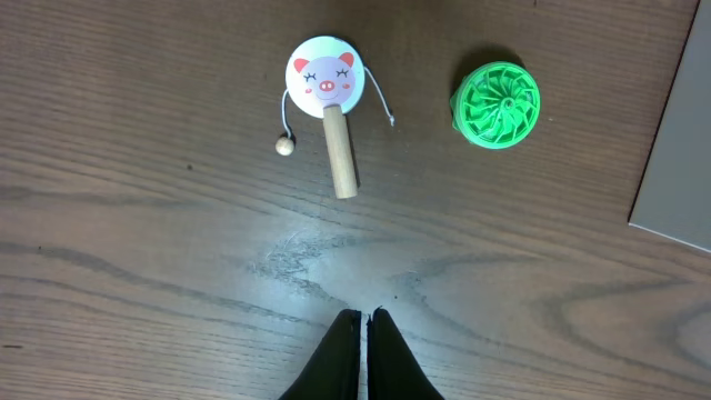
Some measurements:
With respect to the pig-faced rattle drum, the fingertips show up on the right side of the frame.
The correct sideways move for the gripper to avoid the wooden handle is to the right.
